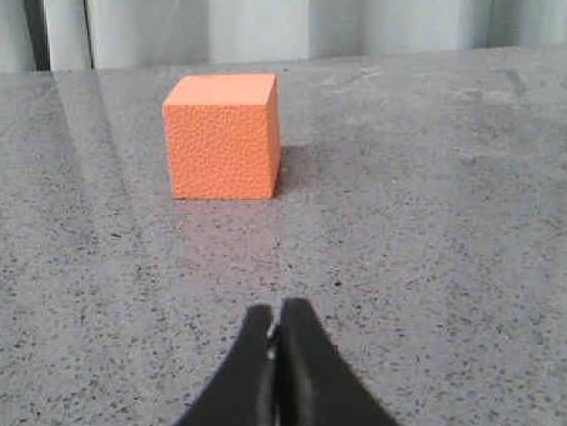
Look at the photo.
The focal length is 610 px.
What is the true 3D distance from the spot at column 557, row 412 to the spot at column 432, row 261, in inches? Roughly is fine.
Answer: about 4 in
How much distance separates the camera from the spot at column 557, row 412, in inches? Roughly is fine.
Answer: about 8 in
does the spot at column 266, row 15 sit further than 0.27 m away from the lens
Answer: yes
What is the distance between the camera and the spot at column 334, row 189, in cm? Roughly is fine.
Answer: about 37 cm
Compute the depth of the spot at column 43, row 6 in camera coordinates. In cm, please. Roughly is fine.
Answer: about 63 cm
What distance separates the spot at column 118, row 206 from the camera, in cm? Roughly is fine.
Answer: about 36 cm
